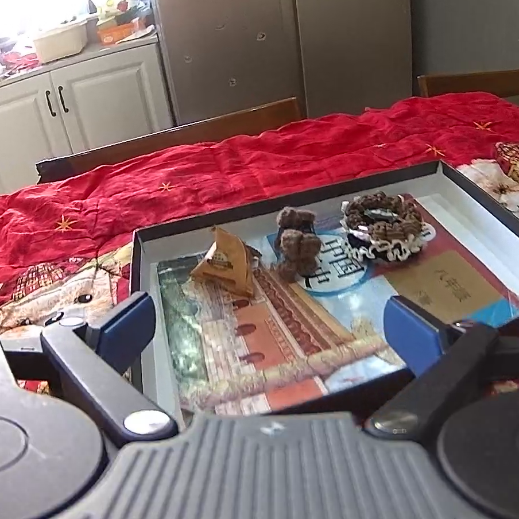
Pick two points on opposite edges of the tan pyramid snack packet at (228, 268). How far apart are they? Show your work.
Real size ≈ 4.0 cm
Endpoints: (221, 285), (242, 241)
Size in the image = √((242 − 221)² + (285 − 241)²) = 49 px
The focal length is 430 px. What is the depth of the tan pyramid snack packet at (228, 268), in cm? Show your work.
Distance = focal length × real size ÷ size in the image = 430 × 4.0 ÷ 49 = 35.1 cm
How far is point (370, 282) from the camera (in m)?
0.339
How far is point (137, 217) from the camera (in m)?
0.473
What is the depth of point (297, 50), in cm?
141.8
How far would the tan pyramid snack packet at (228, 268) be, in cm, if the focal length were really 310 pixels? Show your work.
Distance = focal length × real size ÷ size in the image = 310 × 4.0 ÷ 49 = 25.3 cm
